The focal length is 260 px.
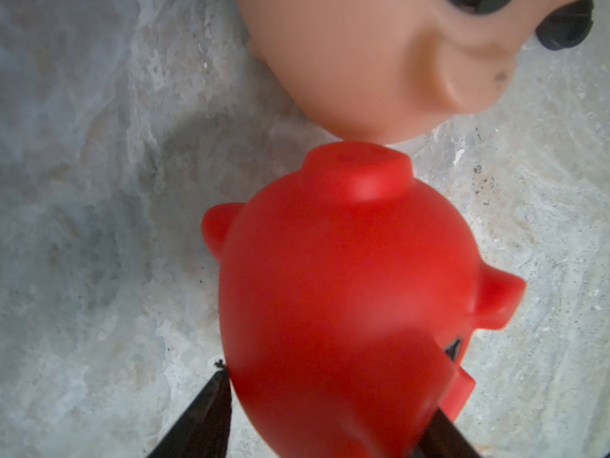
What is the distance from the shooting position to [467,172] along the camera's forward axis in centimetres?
17.7

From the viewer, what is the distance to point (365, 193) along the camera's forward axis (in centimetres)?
8.3

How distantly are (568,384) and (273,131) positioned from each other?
30.4 centimetres

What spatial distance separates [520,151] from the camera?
0.592 ft

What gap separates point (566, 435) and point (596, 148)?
22.6cm

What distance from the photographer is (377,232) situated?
7.9cm

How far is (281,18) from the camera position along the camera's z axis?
0.089 metres

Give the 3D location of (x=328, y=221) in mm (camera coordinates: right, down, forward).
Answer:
(8, -2, 83)

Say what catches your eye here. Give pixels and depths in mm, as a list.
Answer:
- red pig [344,297]: 75 mm
- peach pig [364,71]: 87 mm

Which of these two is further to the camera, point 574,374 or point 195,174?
point 574,374

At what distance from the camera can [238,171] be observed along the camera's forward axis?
15.7 centimetres

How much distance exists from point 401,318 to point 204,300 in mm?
130

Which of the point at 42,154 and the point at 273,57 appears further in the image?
the point at 42,154

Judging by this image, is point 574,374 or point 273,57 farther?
point 574,374

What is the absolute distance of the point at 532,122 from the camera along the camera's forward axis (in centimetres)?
17.9

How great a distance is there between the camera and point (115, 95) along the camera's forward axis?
14.5 cm

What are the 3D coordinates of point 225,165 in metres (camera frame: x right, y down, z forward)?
(-0.048, -0.036, 0.156)

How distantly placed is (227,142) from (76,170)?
0.278 feet
